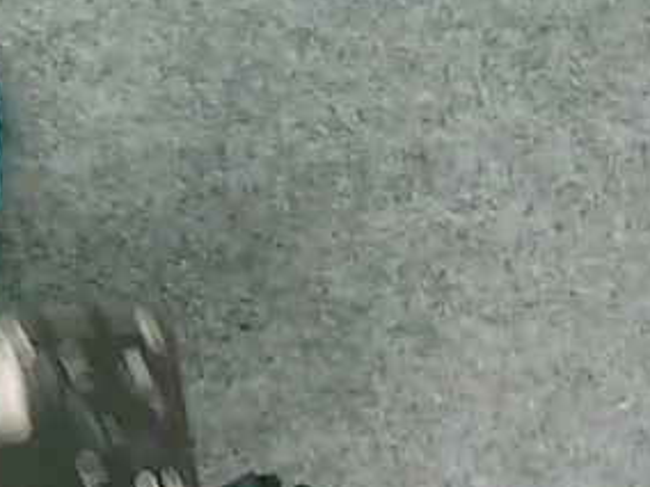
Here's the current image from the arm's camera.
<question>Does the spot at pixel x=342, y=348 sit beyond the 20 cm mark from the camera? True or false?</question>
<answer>True</answer>
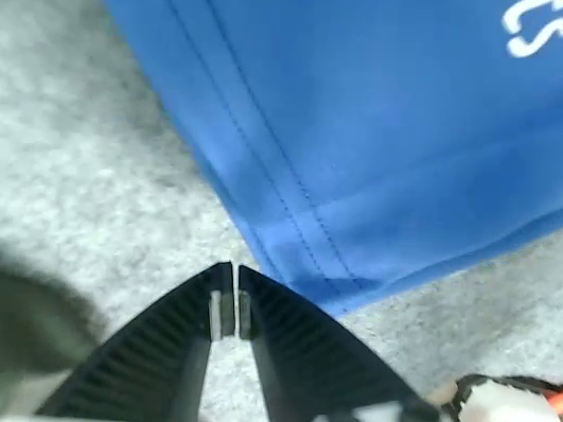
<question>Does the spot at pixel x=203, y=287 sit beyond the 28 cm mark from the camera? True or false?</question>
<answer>False</answer>
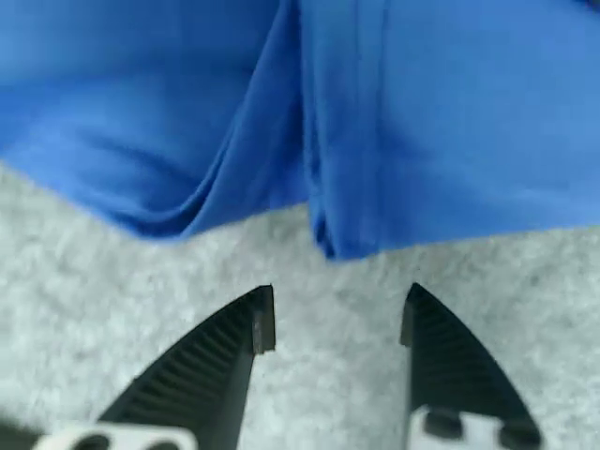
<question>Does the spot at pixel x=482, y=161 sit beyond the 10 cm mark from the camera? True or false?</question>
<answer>True</answer>
